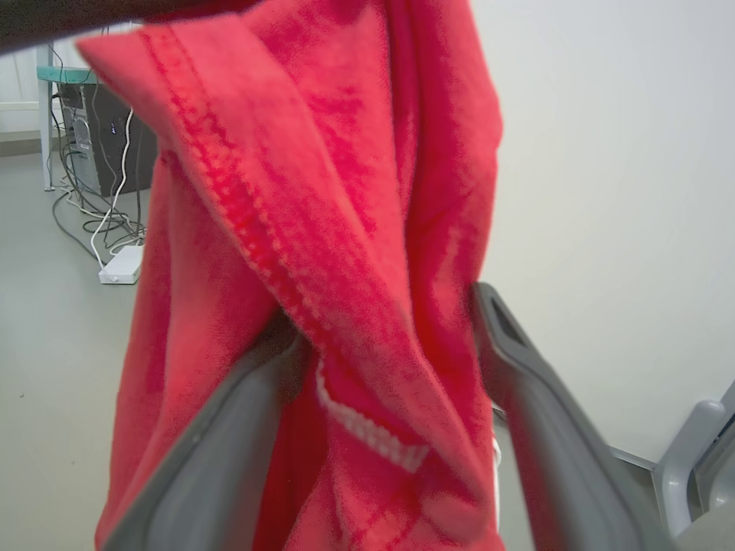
So how far away from us is the spot at (85, 185) in this picture in inches? Roughly 67.1 inches.
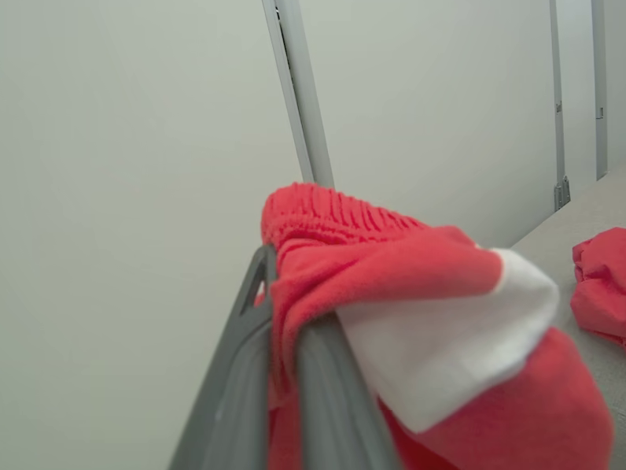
So how far away from us is the wall @ (24, 194) in this picture in inches? Roughly 18.3 inches.
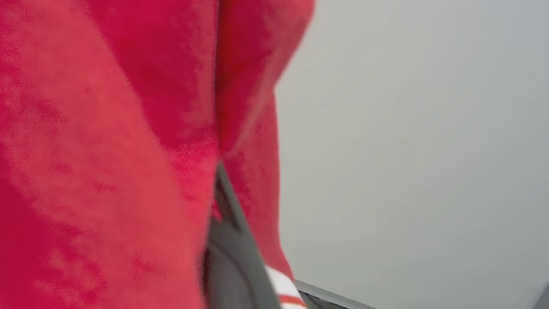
So how far away from us is the spot at (430, 129) in this picture in inches? Roughly 24.5 inches.
